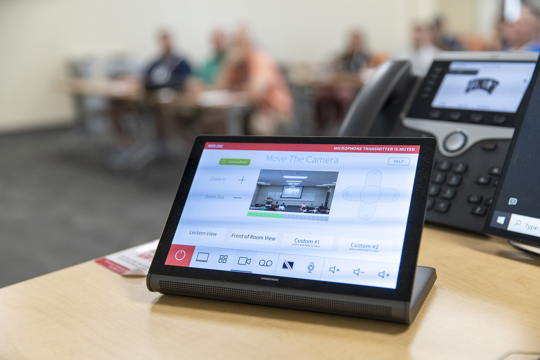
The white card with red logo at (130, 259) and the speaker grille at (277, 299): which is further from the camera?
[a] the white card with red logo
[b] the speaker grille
[a] the white card with red logo

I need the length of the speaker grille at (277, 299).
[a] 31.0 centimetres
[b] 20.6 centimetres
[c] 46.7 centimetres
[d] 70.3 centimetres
[b] 20.6 centimetres

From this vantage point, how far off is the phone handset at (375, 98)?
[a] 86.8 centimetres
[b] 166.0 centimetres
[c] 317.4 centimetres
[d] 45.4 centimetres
[a] 86.8 centimetres

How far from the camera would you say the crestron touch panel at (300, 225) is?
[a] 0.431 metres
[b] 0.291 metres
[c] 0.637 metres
[c] 0.637 metres

